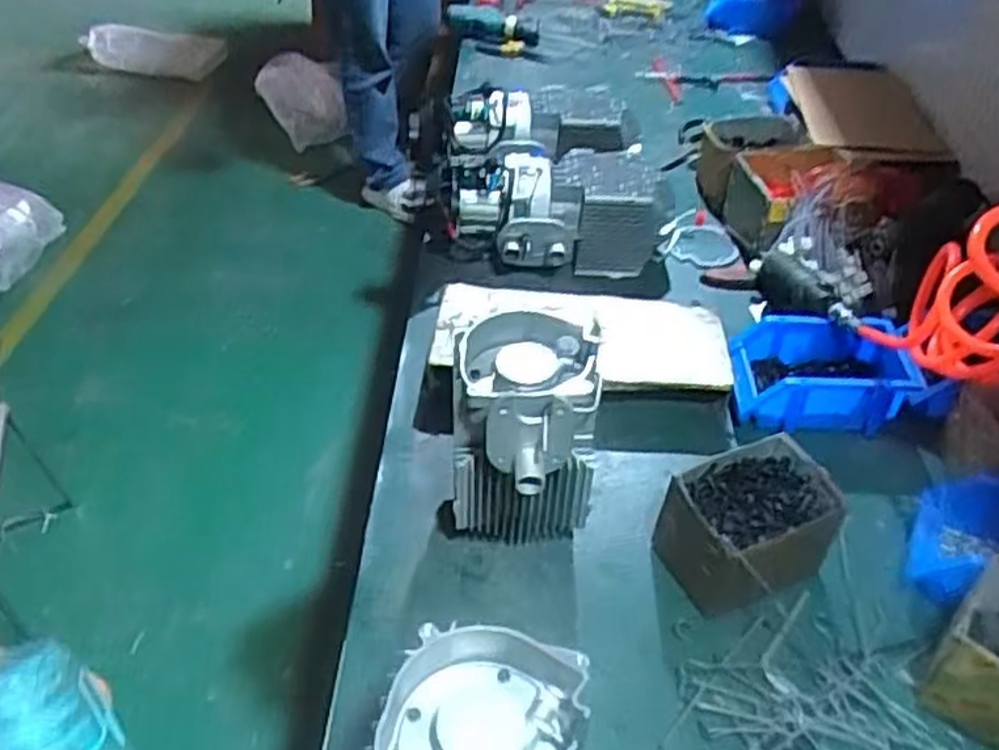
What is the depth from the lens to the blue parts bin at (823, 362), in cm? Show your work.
Edge pixels: (732, 370), (923, 373)
Actual size parallel to the image plane ≈ 21.6 cm
Apparent size = sqrt((923 - 732)^2 + (373 - 370)^2) = 191 px
Focal length ≈ 880 px
Depth = focal length * actual size / apparent size = 880 * 21.6 / 191 = 99.5 cm
